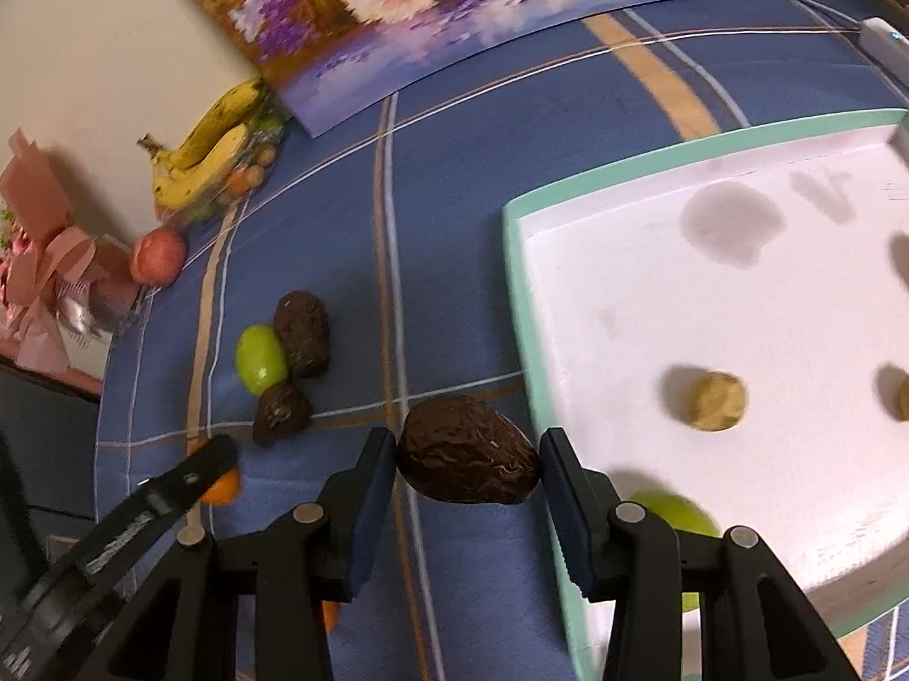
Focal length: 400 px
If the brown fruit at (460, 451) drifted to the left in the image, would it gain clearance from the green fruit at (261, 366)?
no
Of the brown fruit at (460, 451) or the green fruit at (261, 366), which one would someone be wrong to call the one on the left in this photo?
the brown fruit
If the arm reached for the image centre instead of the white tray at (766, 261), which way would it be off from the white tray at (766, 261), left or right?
left
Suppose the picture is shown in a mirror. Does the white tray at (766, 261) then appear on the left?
yes
